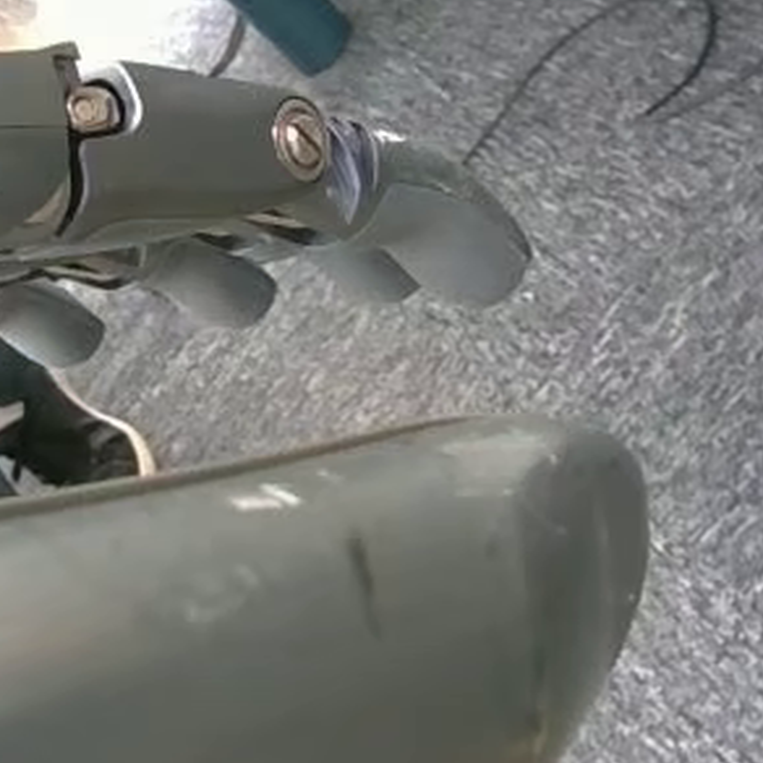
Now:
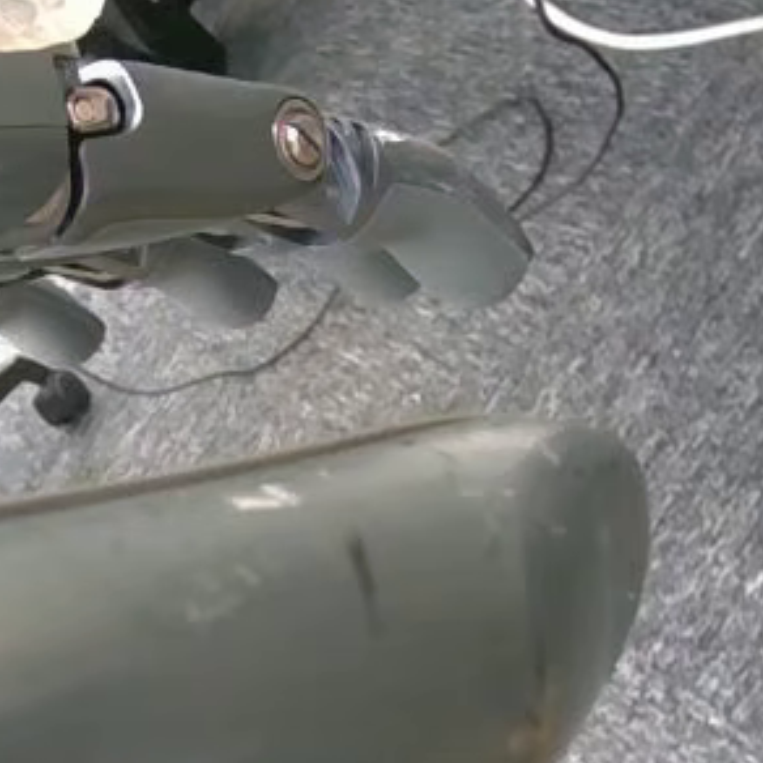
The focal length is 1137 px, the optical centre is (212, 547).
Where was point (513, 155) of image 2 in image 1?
[669, 43]
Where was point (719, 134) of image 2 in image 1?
out of view
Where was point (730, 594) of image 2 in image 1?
out of view
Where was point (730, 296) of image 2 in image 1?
out of view
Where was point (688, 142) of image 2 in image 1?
out of view
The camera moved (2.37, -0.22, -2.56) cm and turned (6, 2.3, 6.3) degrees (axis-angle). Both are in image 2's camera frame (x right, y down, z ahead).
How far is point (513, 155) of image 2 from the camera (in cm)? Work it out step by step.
In image 1: (669, 43)
Lens distortion: small
With the camera's turn undone = (669, 43) rotated by (-6, -2.3, -6.3) degrees = (551, 144)
Shift in x = 551 − 513 = 38 px
Pixels from centre = 551 − 212 = 339 px
Depth = (focal length × move right − pixels from centre × move ahead) ÷ shift = (1137 × 2.37 − 339 × (-2.56)) ÷ 38 = (2694.69 − (-867.84)) ÷ 38 = 3562.53 ÷ 38 = 93.8 cm
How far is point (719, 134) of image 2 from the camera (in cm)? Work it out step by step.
In image 1: out of view, so can't triangulate
Estimated depth ≈ 78.8 cm
